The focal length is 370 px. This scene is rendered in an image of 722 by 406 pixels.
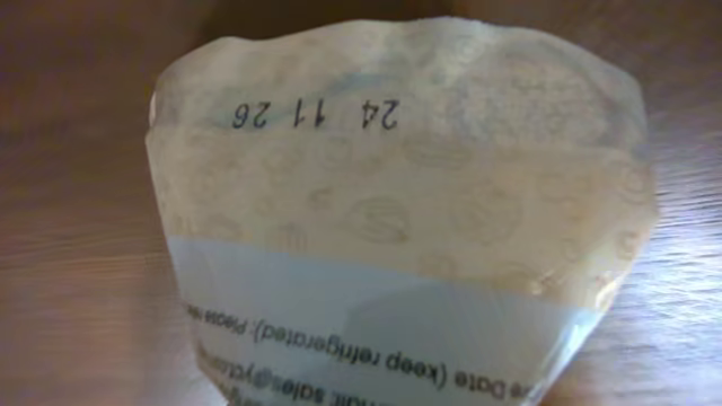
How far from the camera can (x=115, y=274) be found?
0.132 metres

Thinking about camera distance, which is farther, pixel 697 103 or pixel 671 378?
pixel 671 378

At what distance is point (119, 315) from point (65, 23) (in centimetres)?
10.1

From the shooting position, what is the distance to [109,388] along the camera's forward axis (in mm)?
155

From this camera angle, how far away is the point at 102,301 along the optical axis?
137 mm

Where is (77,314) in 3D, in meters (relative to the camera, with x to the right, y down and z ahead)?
(-0.111, 0.043, 0.141)

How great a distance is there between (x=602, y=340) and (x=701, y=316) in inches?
1.11

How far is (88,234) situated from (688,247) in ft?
0.626

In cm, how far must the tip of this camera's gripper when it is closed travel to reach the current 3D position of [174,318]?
8.1

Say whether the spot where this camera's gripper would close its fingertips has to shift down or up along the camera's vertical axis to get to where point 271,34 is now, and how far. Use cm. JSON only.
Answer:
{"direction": "up", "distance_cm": 7.8}

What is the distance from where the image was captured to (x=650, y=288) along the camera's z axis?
110 millimetres

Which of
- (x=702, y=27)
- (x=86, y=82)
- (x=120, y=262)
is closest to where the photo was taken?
(x=702, y=27)

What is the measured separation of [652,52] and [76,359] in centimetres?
22.4

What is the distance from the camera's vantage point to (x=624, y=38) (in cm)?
8.8

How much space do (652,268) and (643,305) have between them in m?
0.013

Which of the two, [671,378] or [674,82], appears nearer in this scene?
[674,82]

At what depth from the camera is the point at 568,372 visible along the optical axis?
0.125 meters

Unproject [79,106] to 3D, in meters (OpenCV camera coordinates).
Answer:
(-0.085, -0.029, 0.110)

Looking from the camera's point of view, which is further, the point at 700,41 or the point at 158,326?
the point at 158,326

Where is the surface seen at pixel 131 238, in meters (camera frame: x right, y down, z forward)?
(-0.079, 0.012, 0.125)

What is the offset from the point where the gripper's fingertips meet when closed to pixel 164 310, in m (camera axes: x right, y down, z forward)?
(-0.073, 0.006, 0.040)

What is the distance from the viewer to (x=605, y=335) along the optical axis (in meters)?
0.118

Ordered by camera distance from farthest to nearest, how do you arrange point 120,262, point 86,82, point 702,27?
1. point 120,262
2. point 86,82
3. point 702,27

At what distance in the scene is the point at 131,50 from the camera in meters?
0.102

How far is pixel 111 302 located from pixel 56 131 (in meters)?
0.065

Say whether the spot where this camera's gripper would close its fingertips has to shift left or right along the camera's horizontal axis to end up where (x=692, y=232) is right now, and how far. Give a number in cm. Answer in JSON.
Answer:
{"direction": "right", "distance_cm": 9.5}

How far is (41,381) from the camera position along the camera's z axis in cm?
15.8
